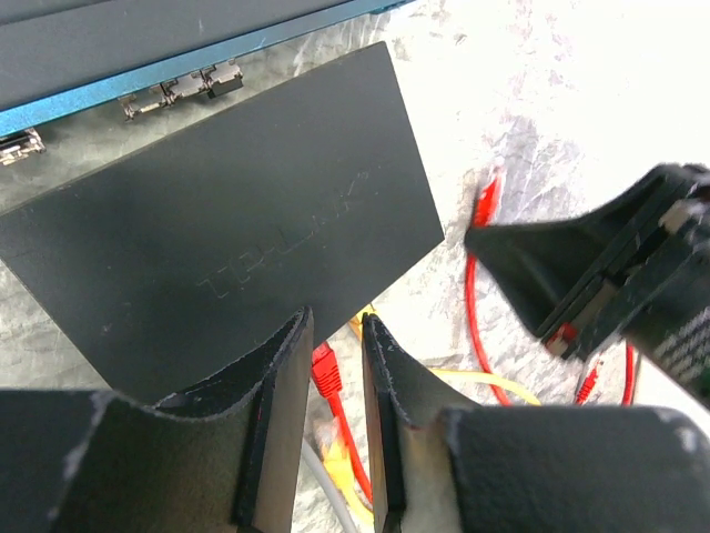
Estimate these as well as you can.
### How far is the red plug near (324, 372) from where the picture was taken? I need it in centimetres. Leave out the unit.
20.0

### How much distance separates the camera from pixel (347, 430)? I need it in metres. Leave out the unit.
0.215

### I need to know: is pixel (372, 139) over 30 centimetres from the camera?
No.

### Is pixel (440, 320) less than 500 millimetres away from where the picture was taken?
Yes.

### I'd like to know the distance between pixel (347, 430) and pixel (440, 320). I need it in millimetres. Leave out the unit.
96

